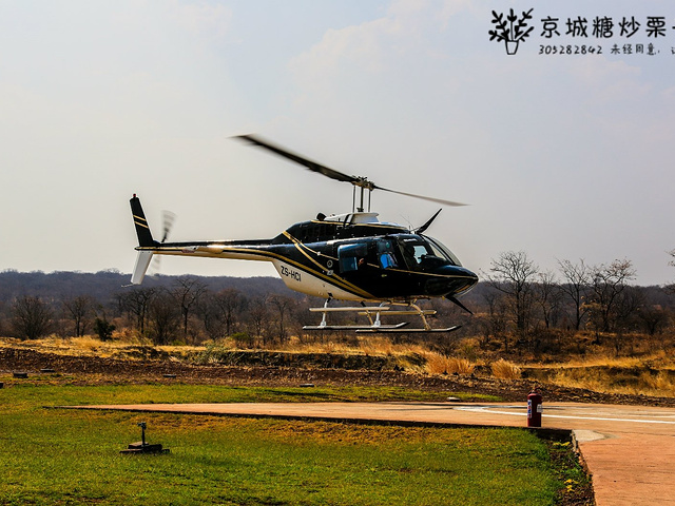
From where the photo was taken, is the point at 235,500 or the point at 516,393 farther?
the point at 516,393

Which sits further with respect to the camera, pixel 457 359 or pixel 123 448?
pixel 457 359

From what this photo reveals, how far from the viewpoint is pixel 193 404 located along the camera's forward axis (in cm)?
2014

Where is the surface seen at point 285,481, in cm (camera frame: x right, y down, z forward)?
(-73, 319, 1105)

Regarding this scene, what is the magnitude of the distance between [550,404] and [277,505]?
528 inches

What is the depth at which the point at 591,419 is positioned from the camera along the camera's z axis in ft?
53.6

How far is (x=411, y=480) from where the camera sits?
442 inches

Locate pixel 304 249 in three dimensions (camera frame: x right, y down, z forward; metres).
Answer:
(-1.12, -0.12, 26.63)

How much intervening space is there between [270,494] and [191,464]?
2.29m

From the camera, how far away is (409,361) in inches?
1563

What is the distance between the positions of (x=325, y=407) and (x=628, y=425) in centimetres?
717

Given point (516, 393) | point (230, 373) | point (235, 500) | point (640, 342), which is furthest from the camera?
point (640, 342)

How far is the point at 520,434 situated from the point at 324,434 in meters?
3.74

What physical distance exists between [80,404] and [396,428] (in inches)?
340

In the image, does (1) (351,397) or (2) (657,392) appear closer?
(1) (351,397)

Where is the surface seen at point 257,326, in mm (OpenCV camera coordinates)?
(-7710, 7106, 76708)

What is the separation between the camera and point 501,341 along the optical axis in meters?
58.1

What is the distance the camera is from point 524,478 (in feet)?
36.3

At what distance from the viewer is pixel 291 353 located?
126ft

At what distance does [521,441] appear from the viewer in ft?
44.5

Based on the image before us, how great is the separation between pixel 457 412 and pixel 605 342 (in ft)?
134

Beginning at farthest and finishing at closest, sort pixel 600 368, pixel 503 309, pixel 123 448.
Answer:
pixel 503 309 → pixel 600 368 → pixel 123 448

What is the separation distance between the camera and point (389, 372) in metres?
30.0
